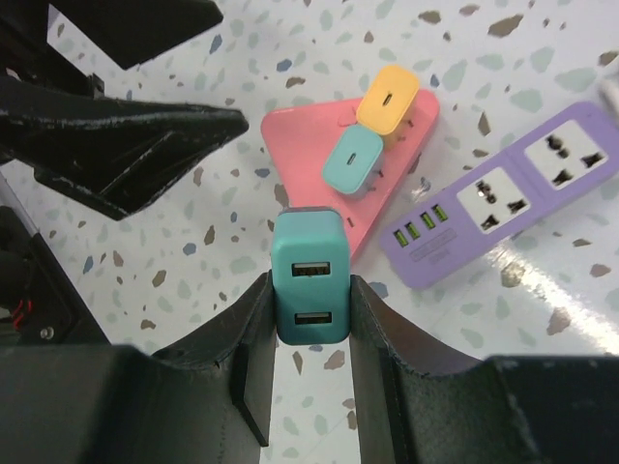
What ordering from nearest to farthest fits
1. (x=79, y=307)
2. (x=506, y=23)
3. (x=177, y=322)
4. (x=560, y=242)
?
(x=560, y=242), (x=506, y=23), (x=177, y=322), (x=79, y=307)

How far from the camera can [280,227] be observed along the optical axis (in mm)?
131

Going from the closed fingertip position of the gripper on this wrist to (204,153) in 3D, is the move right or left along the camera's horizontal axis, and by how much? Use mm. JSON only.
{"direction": "left", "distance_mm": 58}

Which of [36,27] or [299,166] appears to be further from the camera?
[299,166]

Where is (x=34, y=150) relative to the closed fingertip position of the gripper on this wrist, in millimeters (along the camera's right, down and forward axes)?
(-114, -54, 4)

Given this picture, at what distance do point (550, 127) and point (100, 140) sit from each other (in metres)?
0.255

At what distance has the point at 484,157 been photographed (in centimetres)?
28.1

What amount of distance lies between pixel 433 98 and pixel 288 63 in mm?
152

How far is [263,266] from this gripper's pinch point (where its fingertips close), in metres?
0.193

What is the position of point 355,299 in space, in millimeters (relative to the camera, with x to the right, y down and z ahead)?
(12, 19, 121)

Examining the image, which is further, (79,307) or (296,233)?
(79,307)

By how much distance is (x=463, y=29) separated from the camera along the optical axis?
0.978ft

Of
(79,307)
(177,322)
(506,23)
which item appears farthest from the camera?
(79,307)

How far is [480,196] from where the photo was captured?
0.816ft

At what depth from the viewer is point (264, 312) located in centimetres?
10.6

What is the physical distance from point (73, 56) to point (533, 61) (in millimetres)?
513

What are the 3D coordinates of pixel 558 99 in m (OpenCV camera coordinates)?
(0.172, -0.099, 0.268)

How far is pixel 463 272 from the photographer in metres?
0.277

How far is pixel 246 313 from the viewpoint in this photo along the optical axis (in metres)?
0.098

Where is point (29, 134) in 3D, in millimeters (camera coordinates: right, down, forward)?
(-114, -41, 148)

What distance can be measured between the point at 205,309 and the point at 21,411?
335mm

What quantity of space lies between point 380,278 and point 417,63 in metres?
0.178

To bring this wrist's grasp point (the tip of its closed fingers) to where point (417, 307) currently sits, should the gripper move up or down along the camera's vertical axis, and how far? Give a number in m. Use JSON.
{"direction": "down", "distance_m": 0.035}

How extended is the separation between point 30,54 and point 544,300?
33.4 cm

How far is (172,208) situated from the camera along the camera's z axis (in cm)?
38.2

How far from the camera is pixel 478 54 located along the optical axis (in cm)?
29.2

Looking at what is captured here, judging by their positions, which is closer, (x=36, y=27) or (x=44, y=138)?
(x=44, y=138)
